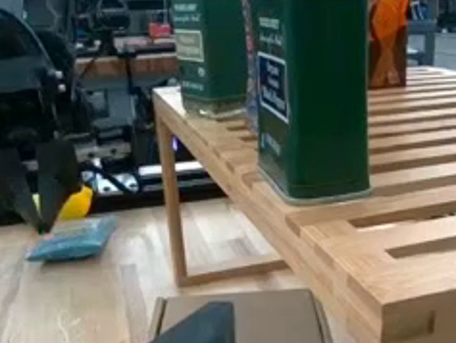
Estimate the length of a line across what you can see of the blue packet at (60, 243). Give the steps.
True size ~ 7.4 cm
Edge pixels: (33, 249), (111, 234)
Size in the image = sqrt((111 - 33)**2 + (249 - 234)**2) = 79 px
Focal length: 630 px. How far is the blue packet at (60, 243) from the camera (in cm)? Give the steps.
Depth = focal length * true size / size in the image = 630 * 7.4 / 79 = 59.0 cm
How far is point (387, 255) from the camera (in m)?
0.179
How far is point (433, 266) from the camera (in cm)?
17.1
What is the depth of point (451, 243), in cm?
18.9
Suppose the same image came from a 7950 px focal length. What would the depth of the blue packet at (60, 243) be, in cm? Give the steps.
Depth = focal length * true size / size in the image = 7950 * 7.4 / 79 = 744.7 cm
